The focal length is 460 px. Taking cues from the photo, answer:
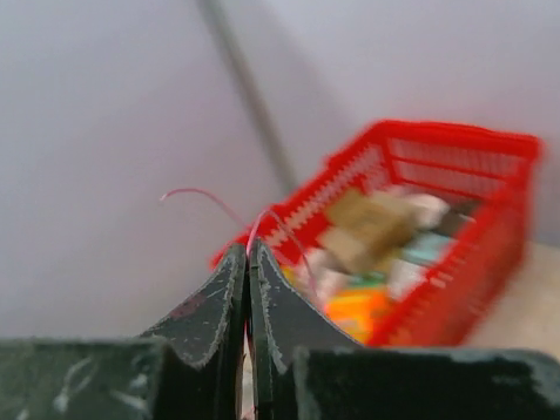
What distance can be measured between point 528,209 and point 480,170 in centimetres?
10.0

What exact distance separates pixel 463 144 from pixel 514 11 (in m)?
0.220

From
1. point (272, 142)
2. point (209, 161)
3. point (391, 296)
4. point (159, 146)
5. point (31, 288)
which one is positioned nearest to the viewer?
point (391, 296)

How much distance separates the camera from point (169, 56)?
36.51 inches

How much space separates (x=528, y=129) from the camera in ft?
2.398

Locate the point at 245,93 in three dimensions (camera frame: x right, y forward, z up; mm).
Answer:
(-81, 1079, 278)

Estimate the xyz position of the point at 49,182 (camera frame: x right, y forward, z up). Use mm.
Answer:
(-412, 802, 49)

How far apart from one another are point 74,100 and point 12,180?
0.581 feet

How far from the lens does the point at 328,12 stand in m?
0.817

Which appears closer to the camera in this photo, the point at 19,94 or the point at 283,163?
the point at 19,94

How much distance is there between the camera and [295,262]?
2.708 feet

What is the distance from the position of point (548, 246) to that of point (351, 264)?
362 millimetres

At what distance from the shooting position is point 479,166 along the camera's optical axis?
2.546 ft

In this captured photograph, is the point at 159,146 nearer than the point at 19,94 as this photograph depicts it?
No

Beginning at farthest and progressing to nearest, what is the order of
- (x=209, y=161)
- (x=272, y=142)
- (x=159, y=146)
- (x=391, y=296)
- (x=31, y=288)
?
(x=272, y=142), (x=209, y=161), (x=159, y=146), (x=31, y=288), (x=391, y=296)

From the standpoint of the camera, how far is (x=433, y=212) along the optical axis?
82.0 cm

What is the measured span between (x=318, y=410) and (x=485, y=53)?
0.770 metres

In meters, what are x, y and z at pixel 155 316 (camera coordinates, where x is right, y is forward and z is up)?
(-0.272, 1.005, -0.231)

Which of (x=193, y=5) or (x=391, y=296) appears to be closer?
(x=391, y=296)

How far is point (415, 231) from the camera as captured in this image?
798 mm

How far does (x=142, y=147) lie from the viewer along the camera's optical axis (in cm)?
91.9

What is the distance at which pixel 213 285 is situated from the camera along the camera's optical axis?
0.342 feet

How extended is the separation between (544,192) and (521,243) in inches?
4.03
